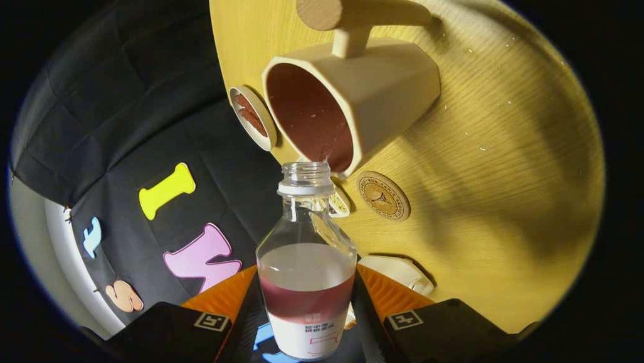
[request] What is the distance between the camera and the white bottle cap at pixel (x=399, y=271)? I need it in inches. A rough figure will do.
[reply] 12 inches
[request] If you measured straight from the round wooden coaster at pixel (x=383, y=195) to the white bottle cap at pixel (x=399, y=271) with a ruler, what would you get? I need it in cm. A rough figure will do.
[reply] 16 centimeters
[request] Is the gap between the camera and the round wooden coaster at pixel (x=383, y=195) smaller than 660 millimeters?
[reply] yes
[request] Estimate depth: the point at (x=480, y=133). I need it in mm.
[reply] 130 millimeters
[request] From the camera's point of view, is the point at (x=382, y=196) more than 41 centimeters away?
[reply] no
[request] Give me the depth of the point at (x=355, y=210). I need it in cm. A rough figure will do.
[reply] 42 centimeters
